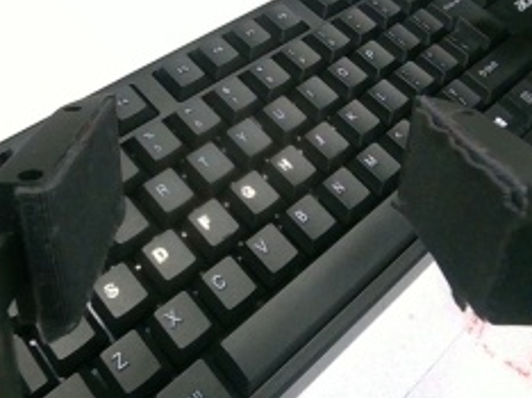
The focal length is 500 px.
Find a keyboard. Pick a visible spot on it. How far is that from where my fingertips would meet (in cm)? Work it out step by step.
Where the fingertips would meet: at (251, 155), depth ≈ 10.8 cm
Keyboard: at (264, 244), depth ≈ 16.5 cm
Ahead = object depth − fingertip depth = 16.5 − 10.8 = 5.7 cm
Right of the fingertips ≈ 0.7 cm
Down from the fingertips ≈ 2.7 cm
Total distance = √(ahead² + right² + down²) = √(5.7² + 0.7² + 2.7²) = 6.3 cm
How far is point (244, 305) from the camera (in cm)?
15.6
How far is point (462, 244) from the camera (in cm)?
8.9
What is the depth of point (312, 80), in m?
0.204
